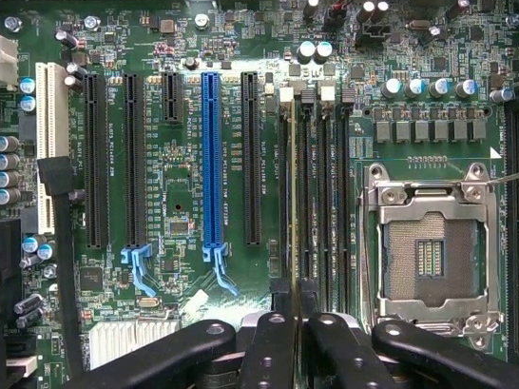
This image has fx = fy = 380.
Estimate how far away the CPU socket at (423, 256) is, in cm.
21.0
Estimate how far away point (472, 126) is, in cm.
20.0
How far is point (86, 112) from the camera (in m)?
0.196
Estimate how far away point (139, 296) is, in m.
0.200
